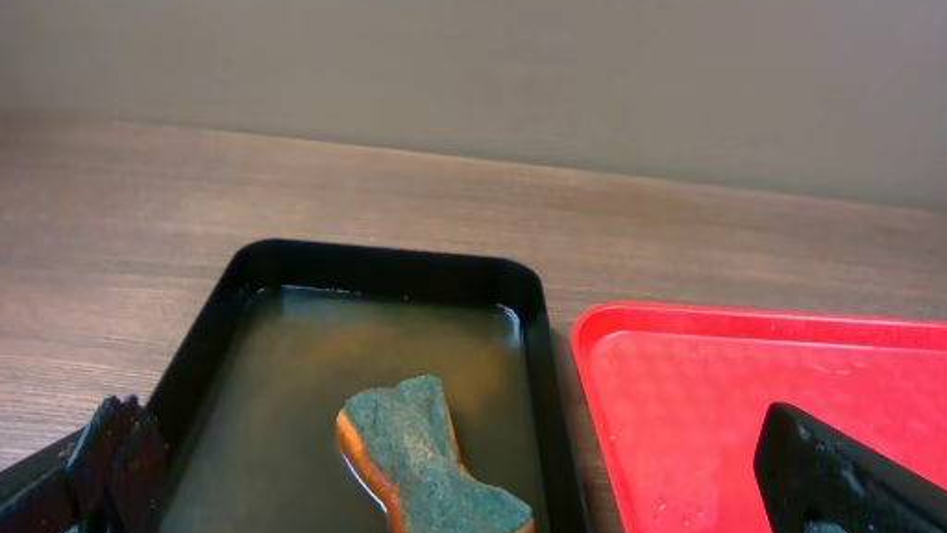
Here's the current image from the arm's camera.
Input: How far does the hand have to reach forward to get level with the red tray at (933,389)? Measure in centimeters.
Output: about 22.7 centimetres
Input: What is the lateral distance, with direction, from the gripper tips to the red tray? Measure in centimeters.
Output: right 30.5 centimetres
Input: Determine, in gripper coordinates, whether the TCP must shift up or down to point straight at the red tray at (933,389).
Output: down
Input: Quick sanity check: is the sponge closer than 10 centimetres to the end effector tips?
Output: no
